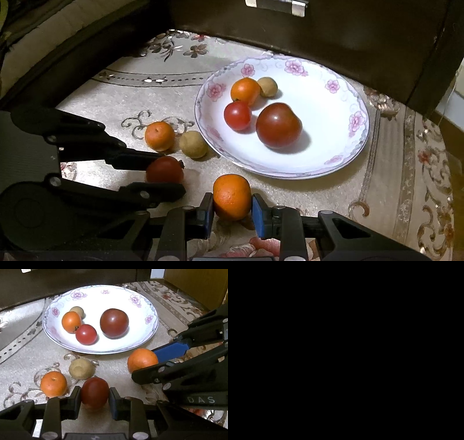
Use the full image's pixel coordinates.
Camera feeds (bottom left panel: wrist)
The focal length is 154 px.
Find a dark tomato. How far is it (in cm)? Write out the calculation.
Pixel: (94, 393)
Endpoints: (88, 408), (100, 378)
Span in the image = sqrt((100 - 88)^2 + (408 - 378)^2) = 32 px
Real span ≈ 3.1 cm
Distance from the camera = focal length * real span / span in the image = 154 * 3.1 / 32 = 14.9 cm
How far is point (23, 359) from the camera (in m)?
0.210
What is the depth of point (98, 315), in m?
0.264
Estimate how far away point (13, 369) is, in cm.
19.8
